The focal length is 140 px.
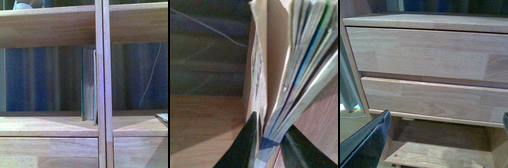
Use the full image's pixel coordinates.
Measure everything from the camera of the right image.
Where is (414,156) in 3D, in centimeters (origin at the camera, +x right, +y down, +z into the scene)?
(-4.7, 37.7, 72.8)

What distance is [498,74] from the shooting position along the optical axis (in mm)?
367

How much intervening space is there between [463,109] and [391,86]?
0.797 ft

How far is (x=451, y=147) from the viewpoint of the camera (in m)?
0.77

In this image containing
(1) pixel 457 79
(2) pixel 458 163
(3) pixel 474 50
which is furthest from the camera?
(2) pixel 458 163

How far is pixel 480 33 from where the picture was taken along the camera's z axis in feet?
1.06

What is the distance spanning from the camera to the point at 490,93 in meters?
0.40

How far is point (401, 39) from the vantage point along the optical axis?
369mm

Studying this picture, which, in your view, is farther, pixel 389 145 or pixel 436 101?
pixel 389 145

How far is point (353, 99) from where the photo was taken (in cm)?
124.0

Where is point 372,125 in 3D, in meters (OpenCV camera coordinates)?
(-0.029, 0.024, 0.082)

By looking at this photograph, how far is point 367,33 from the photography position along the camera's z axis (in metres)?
0.38

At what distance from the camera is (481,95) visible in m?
0.41

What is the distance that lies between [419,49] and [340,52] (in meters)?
0.77

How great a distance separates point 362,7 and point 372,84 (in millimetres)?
238

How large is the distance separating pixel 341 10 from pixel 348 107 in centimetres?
103.9

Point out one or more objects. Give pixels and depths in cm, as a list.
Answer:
- drawer fronts (440, 52): 36.6 cm

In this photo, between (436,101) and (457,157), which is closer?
(436,101)
